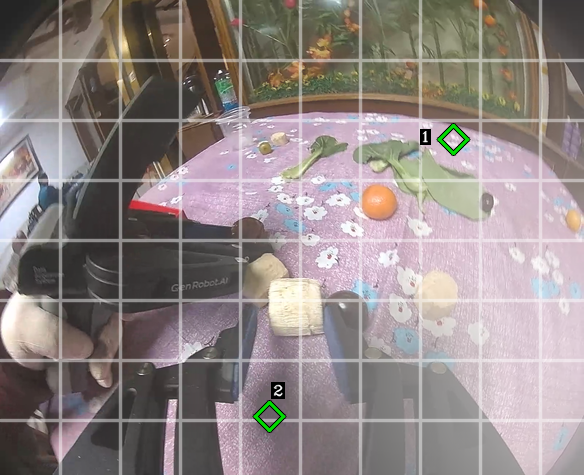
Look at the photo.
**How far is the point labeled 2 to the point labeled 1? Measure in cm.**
52.3 centimetres

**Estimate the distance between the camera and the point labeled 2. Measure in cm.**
10.2 centimetres

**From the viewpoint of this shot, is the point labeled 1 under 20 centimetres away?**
no

